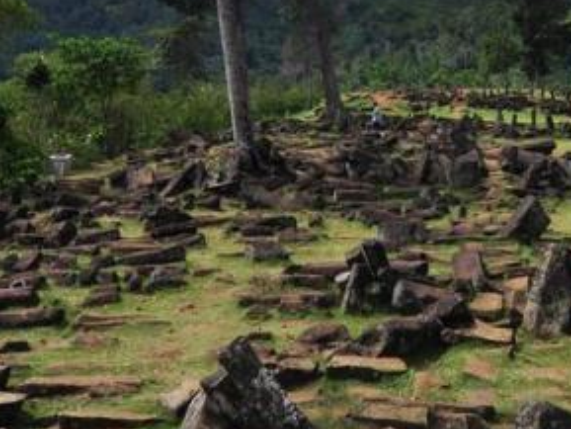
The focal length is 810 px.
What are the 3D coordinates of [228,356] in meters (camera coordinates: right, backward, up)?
(-0.24, -3.78, -0.64)

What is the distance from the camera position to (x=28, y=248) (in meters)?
10.7

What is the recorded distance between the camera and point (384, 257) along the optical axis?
7261 mm

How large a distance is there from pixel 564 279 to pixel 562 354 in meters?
0.67

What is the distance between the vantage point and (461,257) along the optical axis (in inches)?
295

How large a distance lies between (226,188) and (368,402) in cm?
956

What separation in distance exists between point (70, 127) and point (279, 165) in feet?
28.6

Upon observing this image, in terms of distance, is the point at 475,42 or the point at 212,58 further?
the point at 212,58

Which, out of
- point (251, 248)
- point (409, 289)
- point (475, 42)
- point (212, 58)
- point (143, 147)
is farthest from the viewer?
point (212, 58)

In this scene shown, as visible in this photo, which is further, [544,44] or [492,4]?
[492,4]

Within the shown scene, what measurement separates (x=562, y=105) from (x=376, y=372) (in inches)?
1172

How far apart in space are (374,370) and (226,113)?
2147cm

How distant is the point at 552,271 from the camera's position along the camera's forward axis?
5795mm

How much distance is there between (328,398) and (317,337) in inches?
44.0

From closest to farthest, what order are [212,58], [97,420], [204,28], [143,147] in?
1. [97,420]
2. [143,147]
3. [204,28]
4. [212,58]

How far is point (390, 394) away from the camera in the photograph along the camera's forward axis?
15.8ft

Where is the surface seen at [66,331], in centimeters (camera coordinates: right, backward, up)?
(-171, -703, -93)

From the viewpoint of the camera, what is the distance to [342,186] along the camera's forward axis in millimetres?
13459

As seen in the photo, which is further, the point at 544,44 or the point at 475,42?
the point at 475,42

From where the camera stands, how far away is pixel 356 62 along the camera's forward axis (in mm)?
65599

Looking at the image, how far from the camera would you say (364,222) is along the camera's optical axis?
11.0 metres

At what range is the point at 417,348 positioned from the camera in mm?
5485

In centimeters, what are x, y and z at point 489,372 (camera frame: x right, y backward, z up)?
(129, -503, -101)
